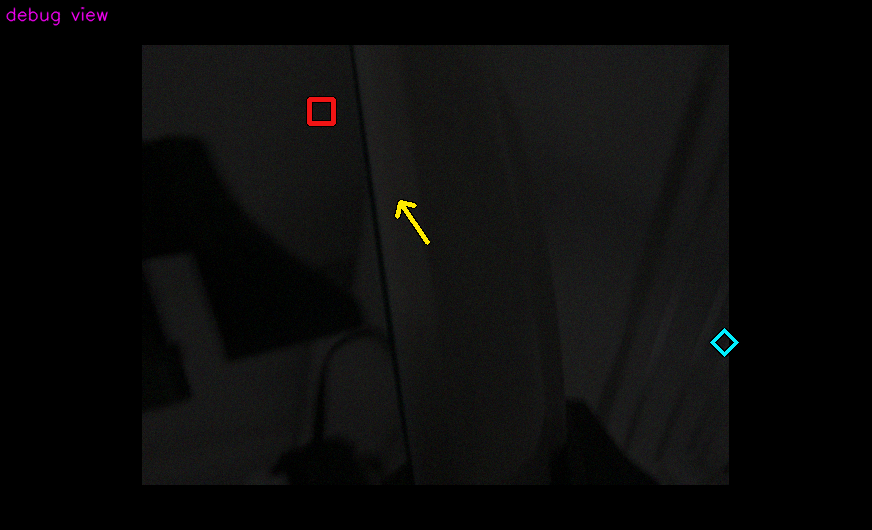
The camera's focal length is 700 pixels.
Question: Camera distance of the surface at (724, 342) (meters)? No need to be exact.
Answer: Roughly 0.41 metres

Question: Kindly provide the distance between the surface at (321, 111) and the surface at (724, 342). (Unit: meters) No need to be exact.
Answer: Roughly 0.57 metres

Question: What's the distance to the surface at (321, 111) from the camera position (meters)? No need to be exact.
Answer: Roughly 0.84 metres

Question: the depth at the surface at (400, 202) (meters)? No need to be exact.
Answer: Roughly 0.08 metres

